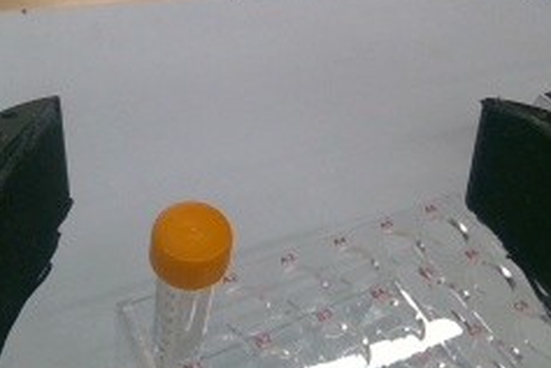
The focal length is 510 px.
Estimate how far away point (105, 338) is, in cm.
22.3
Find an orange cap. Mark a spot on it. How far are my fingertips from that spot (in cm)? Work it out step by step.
Where the fingertips would meet: pixel (262, 145), depth ≈ 11.2 cm
Orange cap: pixel (189, 231), depth ≈ 12.7 cm
Ahead = object depth − fingertip depth = 12.7 − 11.2 = 1.5 cm
Right of the fingertips ≈ -1.7 cm
Down from the fingertips ≈ 2.3 cm
Total distance = √(ahead² + right² + down²) = √(1.5² + (-1.7)² + 2.3²) = 3.2 cm
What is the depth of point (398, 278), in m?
0.186
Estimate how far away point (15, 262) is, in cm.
7.4
